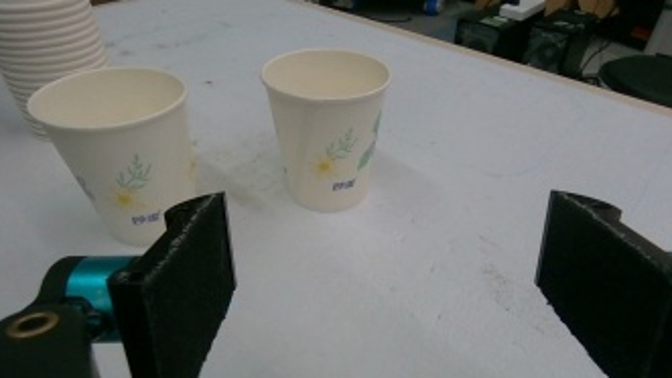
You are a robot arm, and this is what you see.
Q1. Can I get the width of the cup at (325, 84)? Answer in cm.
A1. ~5.6 centimetres

